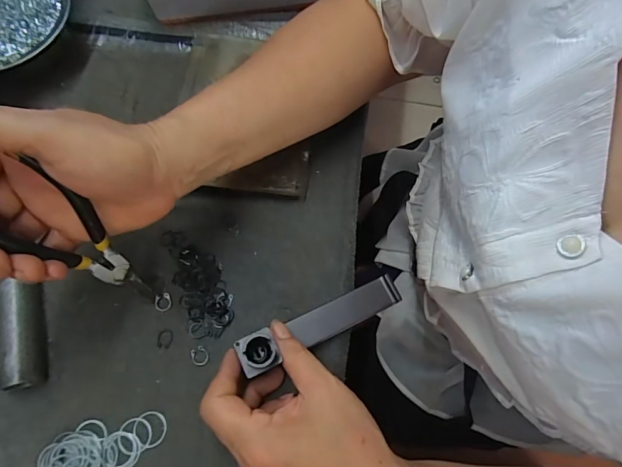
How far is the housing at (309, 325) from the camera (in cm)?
27.7
